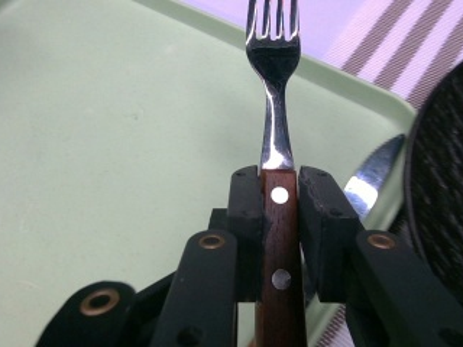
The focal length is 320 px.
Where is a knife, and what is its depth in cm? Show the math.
Location: (369, 181)
Endpoints: (360, 166), (385, 178)
Apparent span = sqrt((385 - 360)^2 + (178 - 166)^2) = 28 px
Real span ≈ 1.4 cm
Distance = focal length * real span / apparent span = 320 * 1.4 / 28 = 16.0 cm
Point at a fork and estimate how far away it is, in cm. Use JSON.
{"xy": [274, 80], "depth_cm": 11.1}
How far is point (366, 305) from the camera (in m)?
0.07
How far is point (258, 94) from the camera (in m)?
0.20
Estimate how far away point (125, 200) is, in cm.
18.9
